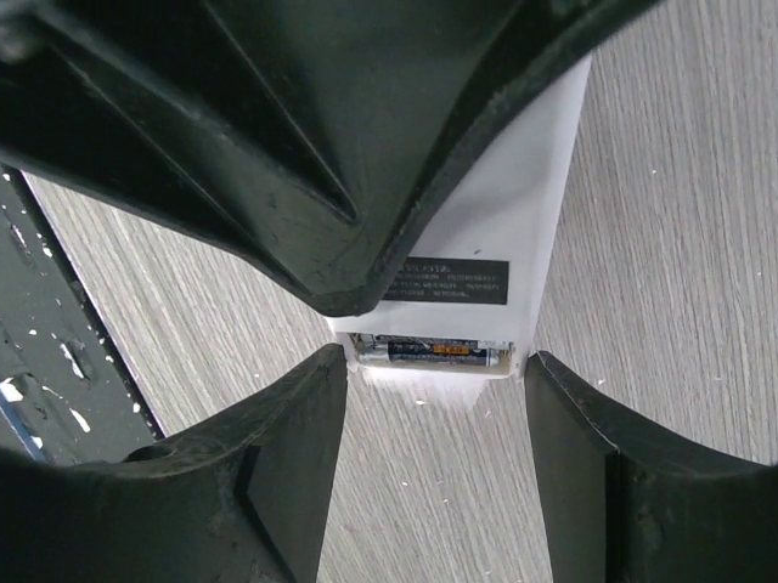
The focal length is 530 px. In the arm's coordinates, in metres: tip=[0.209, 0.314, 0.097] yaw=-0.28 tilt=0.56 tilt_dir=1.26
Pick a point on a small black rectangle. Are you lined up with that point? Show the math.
Small black rectangle: at (434, 279)
Spot straight below the gripper: (435, 352)
Offset right in the image ≈ 0.000 m
Offset up in the image ≈ 0.030 m
Image right, in the arm's axes = (cos(yaw), sin(yaw)) = (cos(-0.28), sin(-0.28)) = (0.961, -0.276)
Image up, in the arm's axes = (-sin(yaw), cos(yaw)) = (0.276, 0.961)
Move = offset right × image right + offset up × image up = 0.000 × (0.961, -0.276) + 0.030 × (0.276, 0.961) = (0.008, 0.029) m
Goal = tip + move = (0.209, 0.314) + (0.008, 0.029) = (0.217, 0.343) m
Length of the move = √(0.008² + 0.029²) = 0.030 m
Lined up (within 0.02 m)? 0.030 ≥ 0.02, so no
